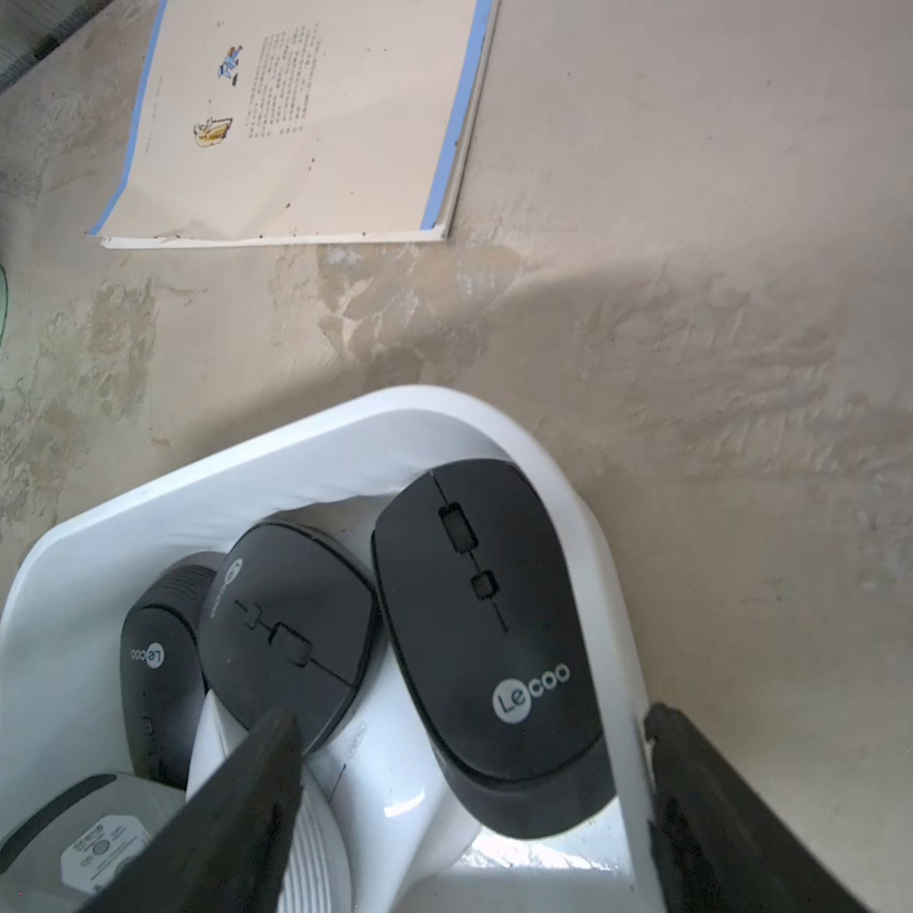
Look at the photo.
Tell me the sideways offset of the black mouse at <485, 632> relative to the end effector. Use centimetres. 0.2 to the right
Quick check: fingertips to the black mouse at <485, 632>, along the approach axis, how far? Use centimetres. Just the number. 3.6
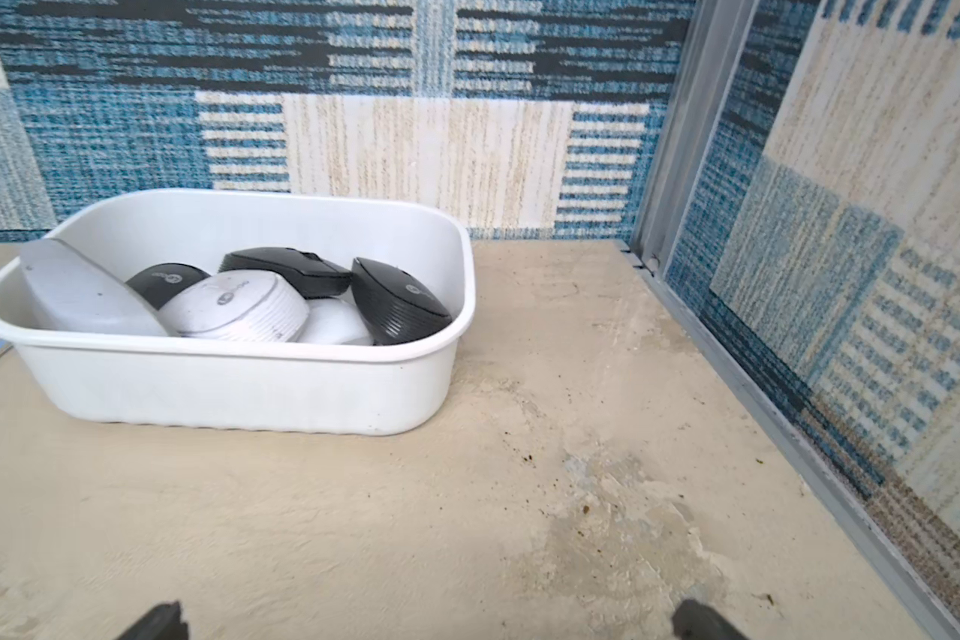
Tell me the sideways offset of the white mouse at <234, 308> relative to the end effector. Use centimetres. 10.4 to the left
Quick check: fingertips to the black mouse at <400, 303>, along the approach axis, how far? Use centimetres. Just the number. 21.5
